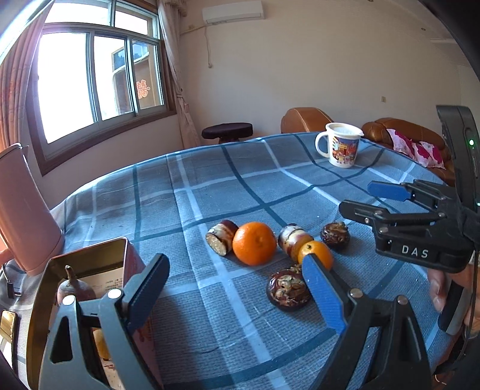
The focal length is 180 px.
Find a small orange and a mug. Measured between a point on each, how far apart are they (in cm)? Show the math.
Small orange: pixel (254, 244), depth ≈ 17.8 cm
Mug: pixel (342, 146), depth ≈ 36.5 cm
Gap across the image ≈ 29.5 cm
Depth gap = 36.5 − 17.8 = 18.7 cm
Total distance = √(gap across the image² + depth gap²) = √(29.5² + 18.7²) = 34.9 cm
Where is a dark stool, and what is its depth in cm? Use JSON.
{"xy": [227, 132], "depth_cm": 189.7}
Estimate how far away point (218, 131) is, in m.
1.910
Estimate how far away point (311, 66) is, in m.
1.729
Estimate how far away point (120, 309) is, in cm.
6.2
